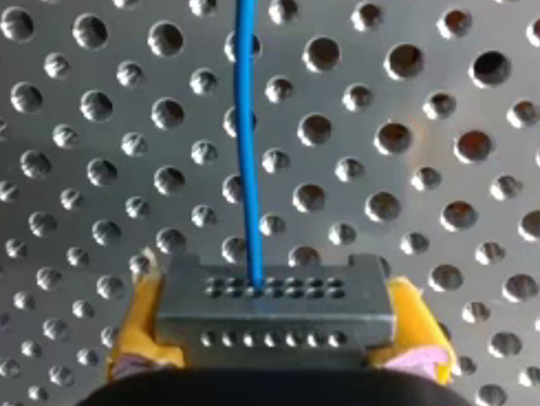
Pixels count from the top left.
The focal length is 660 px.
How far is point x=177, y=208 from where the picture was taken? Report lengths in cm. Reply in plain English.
Depth: 19.2 cm.
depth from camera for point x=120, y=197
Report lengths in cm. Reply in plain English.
About 19.3 cm from the camera.
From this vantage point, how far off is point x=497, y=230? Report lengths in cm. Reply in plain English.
Point x=497, y=230 sits about 17.9 cm away.
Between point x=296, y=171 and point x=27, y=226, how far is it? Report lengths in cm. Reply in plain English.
That's roughly 8.6 cm.
